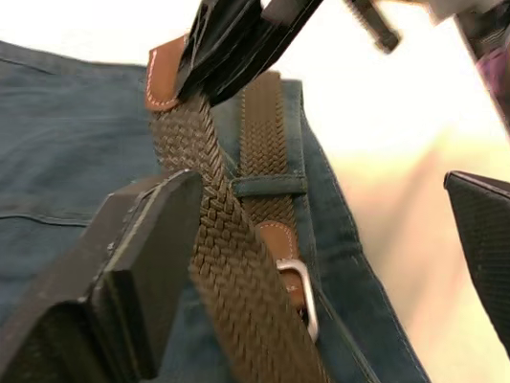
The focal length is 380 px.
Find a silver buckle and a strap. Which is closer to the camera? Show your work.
Silver buckle: pixel (299, 269), depth ≈ 18.0 cm
Strap: pixel (264, 339), depth ≈ 14.6 cm
Comparison: 14.6 < 18.0
Answer: strap
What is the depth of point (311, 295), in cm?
17.3
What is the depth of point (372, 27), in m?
0.168
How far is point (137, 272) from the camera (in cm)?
6.0
